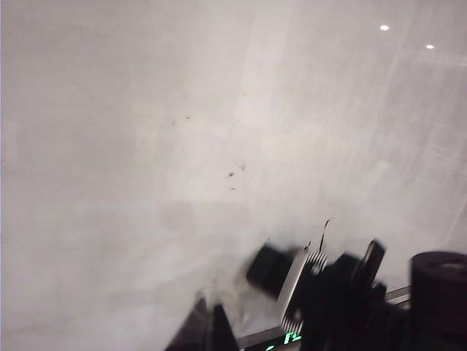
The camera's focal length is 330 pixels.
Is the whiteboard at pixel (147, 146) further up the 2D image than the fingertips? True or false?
True.

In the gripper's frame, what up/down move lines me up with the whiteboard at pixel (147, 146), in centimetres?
Shift 2.5 centimetres down.

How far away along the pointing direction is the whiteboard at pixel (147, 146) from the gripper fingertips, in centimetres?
Around 17.1 centimetres to go.

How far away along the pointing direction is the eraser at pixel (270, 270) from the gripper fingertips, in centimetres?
Around 20.6 centimetres to go.

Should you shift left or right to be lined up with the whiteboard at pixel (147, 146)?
Easy: left.

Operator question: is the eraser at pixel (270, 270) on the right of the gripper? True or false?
True

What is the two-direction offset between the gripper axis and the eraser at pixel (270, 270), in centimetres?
It's 4.1 centimetres right and 18.9 centimetres down.

